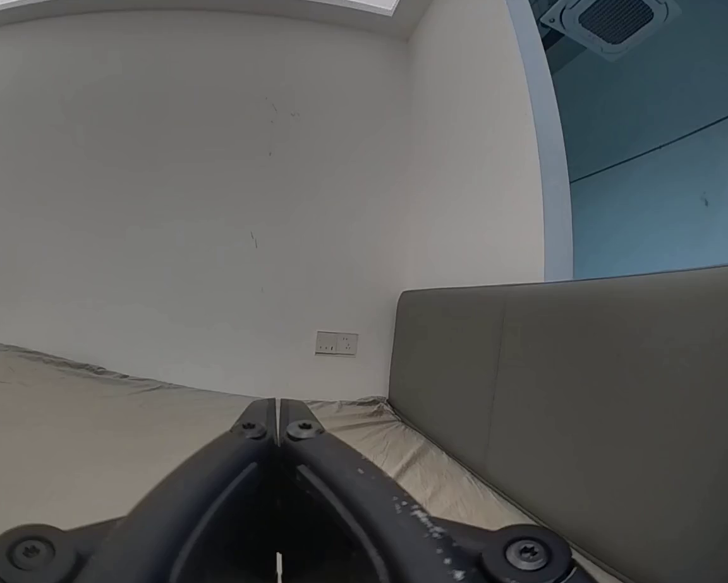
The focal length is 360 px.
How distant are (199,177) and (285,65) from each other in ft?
2.32

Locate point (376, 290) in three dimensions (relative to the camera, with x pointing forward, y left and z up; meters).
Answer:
(1.574, -0.055, 0.003)

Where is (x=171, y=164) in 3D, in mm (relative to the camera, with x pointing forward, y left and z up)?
(1313, 815, 543)

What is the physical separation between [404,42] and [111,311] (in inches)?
79.24

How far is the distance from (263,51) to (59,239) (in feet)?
4.37

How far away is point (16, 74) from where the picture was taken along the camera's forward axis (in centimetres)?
100.9

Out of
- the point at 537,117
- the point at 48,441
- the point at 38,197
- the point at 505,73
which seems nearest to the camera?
the point at 48,441

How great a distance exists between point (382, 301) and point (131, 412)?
1080 mm

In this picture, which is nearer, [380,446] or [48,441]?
[48,441]

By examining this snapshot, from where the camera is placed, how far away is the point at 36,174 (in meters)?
1.10

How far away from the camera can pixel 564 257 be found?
0.84 m

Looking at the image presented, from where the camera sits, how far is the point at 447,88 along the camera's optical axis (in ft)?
4.23

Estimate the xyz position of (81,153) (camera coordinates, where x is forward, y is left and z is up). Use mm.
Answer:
(1176, 1251, 604)

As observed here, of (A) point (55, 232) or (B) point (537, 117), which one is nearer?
(B) point (537, 117)

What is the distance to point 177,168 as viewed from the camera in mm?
1321

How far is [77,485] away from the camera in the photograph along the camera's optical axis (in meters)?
0.48

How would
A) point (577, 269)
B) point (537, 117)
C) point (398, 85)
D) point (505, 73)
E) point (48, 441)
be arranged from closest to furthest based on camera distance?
1. point (48, 441)
2. point (537, 117)
3. point (505, 73)
4. point (398, 85)
5. point (577, 269)

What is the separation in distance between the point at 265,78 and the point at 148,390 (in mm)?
1473

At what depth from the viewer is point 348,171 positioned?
154.6 centimetres

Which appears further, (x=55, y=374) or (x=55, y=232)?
(x=55, y=232)

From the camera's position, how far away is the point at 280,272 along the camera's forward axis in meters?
1.45

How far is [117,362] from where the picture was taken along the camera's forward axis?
124.4 centimetres

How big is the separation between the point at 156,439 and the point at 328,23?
200.4 cm
